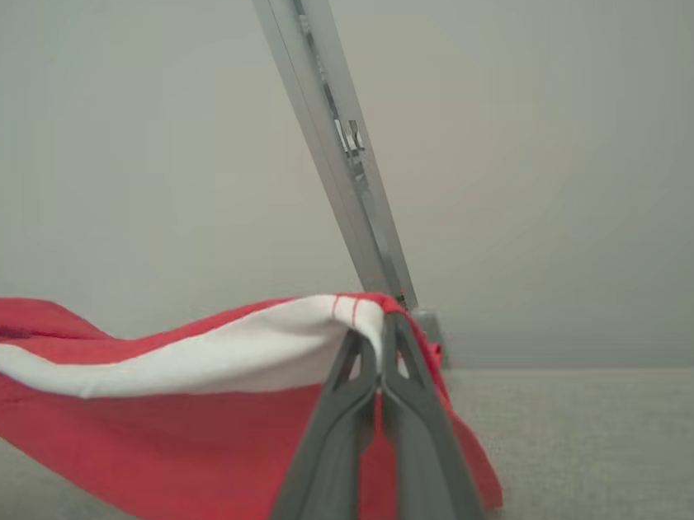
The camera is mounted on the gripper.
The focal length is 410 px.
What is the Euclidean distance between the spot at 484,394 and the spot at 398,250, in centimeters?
I get 30.4 cm.
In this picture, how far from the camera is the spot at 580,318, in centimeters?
I'd say 47.4 cm.
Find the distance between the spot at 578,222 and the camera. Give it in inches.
16.6 in, roughly.
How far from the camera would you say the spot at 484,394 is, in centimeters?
I'd say 24.0 cm.
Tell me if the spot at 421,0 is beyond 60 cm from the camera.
No.
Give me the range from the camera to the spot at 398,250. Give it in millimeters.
That's 528 mm.
